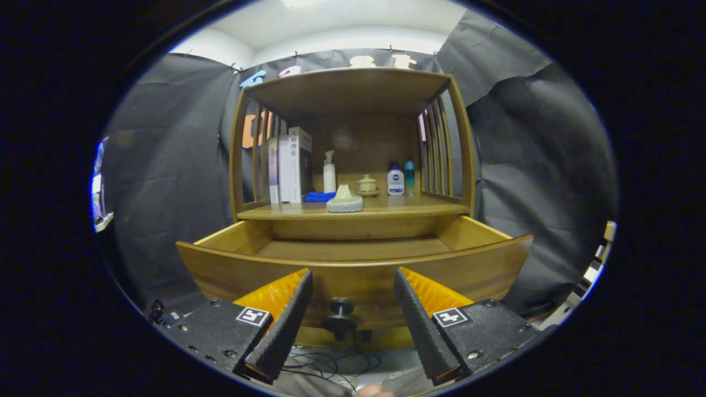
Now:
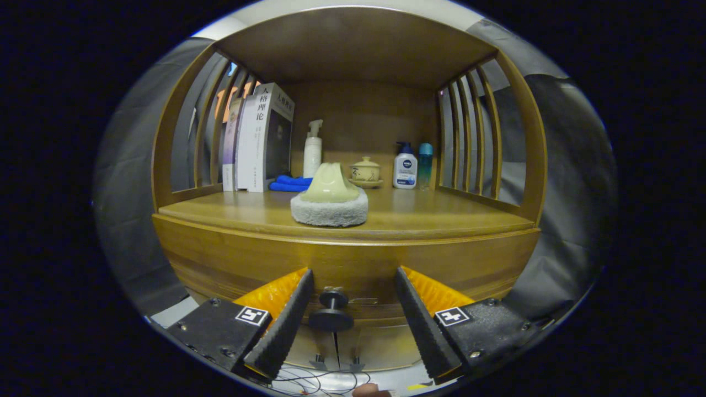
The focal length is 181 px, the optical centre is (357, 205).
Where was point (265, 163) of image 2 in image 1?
[300, 184]
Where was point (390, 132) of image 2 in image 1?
[383, 154]
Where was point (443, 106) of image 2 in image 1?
[421, 130]
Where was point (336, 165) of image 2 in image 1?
[346, 184]
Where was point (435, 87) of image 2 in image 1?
[414, 115]
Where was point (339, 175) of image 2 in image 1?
[347, 189]
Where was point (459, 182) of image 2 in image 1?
[435, 187]
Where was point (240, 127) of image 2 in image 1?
[280, 159]
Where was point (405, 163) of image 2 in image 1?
[394, 177]
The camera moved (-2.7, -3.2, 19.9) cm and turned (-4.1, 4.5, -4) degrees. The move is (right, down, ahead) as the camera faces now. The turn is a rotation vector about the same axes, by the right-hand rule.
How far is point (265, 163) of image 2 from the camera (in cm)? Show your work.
Same point in image 1: (300, 184)
Lens distortion: too large to triangulate
Depth by eye: about 31.4 cm
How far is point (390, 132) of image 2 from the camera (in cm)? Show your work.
Same point in image 1: (383, 154)
Lens distortion: too large to triangulate
Depth by eye: about 45.4 cm
